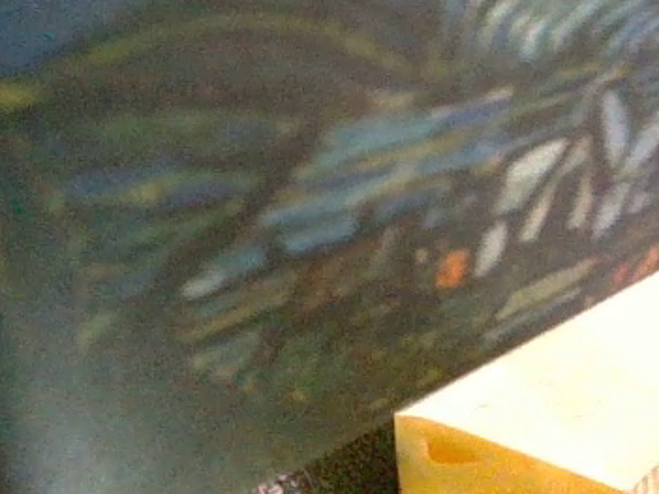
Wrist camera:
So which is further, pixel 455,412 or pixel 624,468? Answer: Pixel 624,468
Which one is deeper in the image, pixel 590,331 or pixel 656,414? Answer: Pixel 656,414
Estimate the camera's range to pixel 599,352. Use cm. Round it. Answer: 35 centimeters
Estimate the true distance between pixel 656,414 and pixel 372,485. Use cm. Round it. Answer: 51 centimeters
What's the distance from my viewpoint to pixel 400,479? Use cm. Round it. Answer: 7 centimeters
